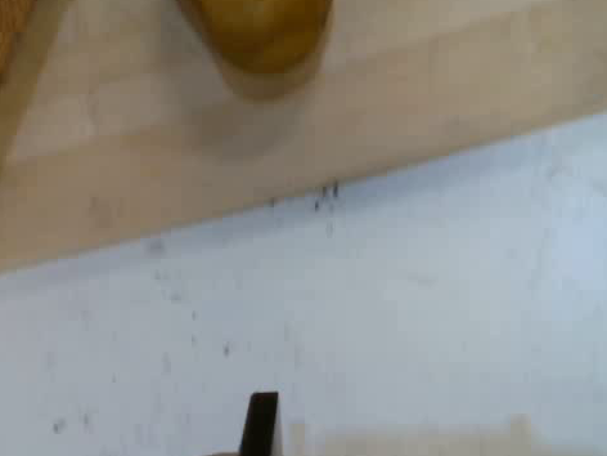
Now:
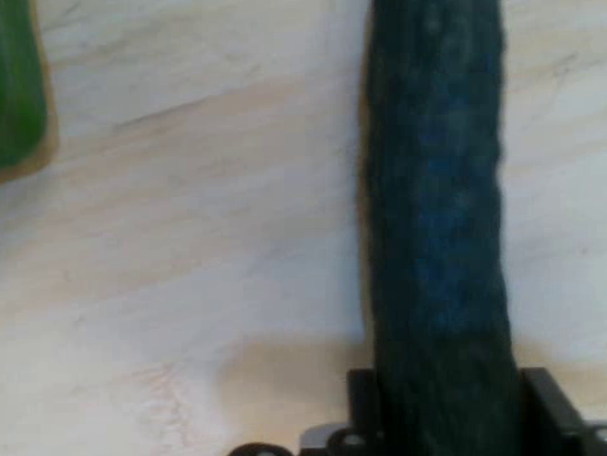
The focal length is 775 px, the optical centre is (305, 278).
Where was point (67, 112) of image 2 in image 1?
out of view
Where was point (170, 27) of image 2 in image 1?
out of view
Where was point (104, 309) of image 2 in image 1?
out of view
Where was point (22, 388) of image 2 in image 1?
out of view
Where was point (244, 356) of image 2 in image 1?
out of view
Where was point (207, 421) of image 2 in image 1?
out of view
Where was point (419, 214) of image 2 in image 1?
out of view
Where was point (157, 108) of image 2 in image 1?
out of view
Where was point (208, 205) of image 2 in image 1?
out of view
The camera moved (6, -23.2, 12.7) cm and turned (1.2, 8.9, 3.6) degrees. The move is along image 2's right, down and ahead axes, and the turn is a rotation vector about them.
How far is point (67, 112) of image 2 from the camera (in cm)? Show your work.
Same point in image 1: out of view, so can't triangulate
Depth ~ 24.8 cm
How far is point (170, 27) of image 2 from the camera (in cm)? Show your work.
Same point in image 1: out of view, so can't triangulate
Depth ~ 24.7 cm
